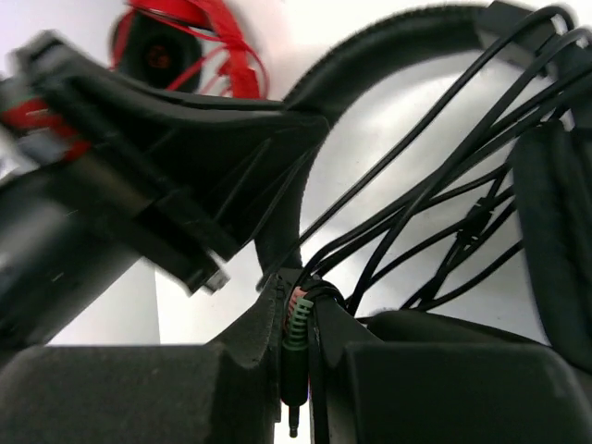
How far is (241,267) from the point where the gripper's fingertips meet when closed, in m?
0.231

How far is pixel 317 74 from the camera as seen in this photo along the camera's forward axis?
16.1cm

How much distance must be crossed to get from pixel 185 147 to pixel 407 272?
0.159 metres

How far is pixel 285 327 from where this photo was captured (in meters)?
0.093

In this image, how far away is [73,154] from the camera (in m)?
0.101

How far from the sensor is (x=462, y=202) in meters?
0.202

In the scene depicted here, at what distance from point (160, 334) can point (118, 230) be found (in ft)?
1.622

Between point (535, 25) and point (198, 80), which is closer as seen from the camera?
point (535, 25)

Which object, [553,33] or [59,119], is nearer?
[59,119]

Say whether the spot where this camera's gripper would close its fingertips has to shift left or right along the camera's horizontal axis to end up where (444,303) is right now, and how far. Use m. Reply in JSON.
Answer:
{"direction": "right", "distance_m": 0.087}

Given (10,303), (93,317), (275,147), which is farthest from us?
(93,317)

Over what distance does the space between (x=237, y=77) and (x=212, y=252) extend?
0.590 feet

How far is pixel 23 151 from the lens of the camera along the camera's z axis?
0.093 m

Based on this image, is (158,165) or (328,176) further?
(328,176)

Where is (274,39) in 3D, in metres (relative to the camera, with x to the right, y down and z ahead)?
(-0.022, -0.153, 0.299)

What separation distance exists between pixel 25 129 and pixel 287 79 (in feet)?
0.750

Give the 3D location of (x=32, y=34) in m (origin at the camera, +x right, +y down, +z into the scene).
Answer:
(-0.376, -0.266, 0.505)

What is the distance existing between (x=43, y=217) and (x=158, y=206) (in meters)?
0.035

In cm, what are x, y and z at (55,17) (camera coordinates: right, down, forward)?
(-35.5, -30.0, 52.1)

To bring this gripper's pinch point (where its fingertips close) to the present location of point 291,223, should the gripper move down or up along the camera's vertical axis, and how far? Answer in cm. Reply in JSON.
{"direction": "up", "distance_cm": 2.4}

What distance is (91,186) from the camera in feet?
0.351

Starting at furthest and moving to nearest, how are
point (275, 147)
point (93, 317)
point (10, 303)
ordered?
point (93, 317) → point (275, 147) → point (10, 303)

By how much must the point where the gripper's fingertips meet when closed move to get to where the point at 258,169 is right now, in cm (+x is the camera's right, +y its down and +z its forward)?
(-1.7, -4.8, 1.7)

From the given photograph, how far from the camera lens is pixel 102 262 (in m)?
0.128

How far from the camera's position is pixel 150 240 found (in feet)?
0.415

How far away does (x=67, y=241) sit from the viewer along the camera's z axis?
0.119 m

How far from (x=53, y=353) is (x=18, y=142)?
0.274 feet
